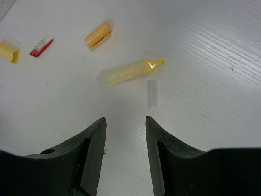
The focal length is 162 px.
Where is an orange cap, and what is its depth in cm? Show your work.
Location: (98, 34)
Opposite edges: (87, 44), (110, 25)
Apparent span = √((110 - 87)² + (44 - 25)²) = 30 px
Actual span ≈ 4.2 cm
Distance = focal length × actual span / apparent span = 162 × 4.2 / 30 = 22.7 cm
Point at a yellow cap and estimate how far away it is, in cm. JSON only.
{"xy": [9, 52], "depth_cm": 27.1}
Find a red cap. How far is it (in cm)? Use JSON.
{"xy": [40, 47], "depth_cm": 27.1}
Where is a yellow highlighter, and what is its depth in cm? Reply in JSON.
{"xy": [126, 72], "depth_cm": 23.4}
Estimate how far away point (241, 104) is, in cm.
21.0
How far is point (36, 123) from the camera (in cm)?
30.2
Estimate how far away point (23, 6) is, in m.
0.268
